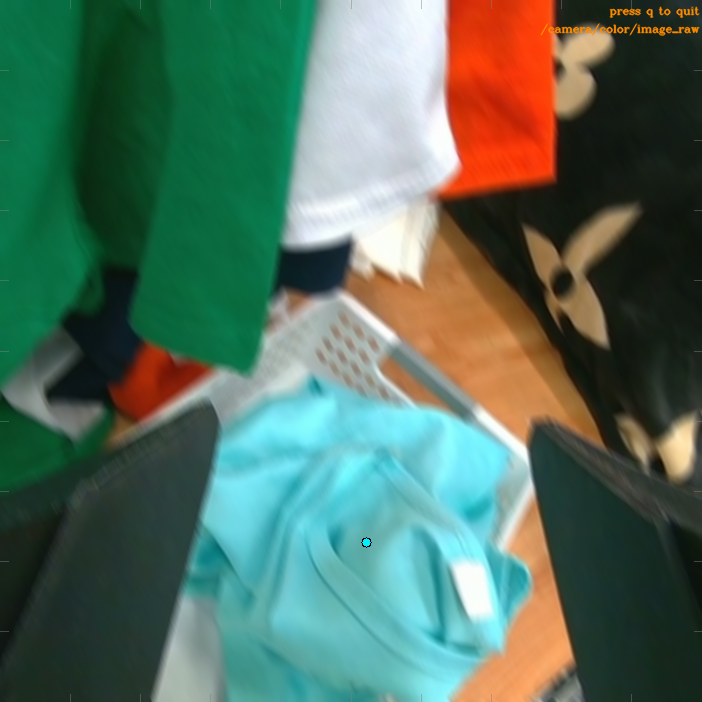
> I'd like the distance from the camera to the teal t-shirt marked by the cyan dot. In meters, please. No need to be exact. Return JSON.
{"result_m": 0.31}
